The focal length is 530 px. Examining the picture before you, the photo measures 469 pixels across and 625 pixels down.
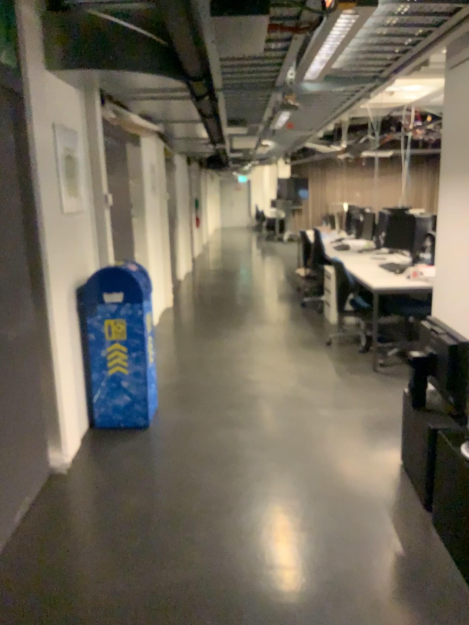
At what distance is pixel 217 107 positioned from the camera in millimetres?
3842

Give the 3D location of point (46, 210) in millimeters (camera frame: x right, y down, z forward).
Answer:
(-986, -504, 2783)

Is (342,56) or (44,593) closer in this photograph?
(44,593)

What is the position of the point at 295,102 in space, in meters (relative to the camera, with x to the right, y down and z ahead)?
(0.41, -1.36, 3.53)

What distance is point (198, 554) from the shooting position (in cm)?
225

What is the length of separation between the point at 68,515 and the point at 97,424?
97 centimetres

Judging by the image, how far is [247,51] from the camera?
1968 millimetres

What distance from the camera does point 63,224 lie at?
10.1 ft

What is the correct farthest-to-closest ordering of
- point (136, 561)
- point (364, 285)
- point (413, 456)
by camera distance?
point (364, 285) > point (413, 456) > point (136, 561)

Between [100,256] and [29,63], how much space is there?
1502 millimetres

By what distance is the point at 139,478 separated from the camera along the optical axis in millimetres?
2863

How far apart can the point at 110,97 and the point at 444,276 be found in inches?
103

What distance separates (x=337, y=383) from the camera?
421 cm

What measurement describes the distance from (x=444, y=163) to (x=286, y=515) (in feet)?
6.94

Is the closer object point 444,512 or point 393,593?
point 393,593

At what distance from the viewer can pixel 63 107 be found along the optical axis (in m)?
3.10

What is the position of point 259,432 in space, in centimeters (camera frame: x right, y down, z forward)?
(16, 81, 338)

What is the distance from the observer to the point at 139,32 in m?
2.95

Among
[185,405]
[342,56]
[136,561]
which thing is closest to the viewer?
[136,561]

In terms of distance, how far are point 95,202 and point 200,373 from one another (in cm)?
166

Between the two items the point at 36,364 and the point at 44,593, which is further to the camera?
the point at 36,364

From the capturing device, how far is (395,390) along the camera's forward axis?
4062 mm

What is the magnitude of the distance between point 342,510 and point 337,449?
62 cm
